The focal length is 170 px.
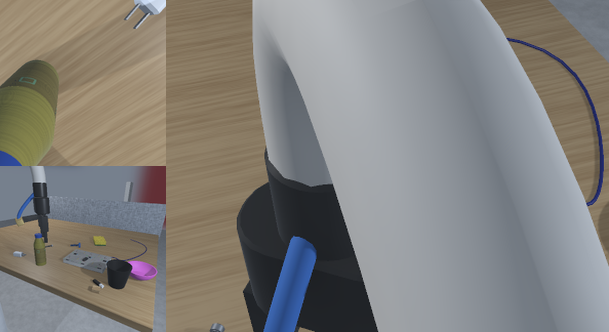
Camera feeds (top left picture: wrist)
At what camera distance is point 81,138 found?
0.217m

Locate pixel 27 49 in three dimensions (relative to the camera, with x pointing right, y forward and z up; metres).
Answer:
(-0.059, 0.174, 0.036)

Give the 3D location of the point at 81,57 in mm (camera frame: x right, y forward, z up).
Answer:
(-2, 183, 28)

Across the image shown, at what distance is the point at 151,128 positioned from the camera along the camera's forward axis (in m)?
0.222

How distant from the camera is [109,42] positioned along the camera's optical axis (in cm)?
18.1

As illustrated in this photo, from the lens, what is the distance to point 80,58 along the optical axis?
0.184 metres

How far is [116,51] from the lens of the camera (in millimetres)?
185

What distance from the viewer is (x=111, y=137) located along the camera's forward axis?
0.221m

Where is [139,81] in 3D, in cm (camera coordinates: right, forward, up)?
(6.3, 19.9, 0.2)

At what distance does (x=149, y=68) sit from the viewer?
0.196m

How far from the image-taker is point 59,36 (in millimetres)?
174

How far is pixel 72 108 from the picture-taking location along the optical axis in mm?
202
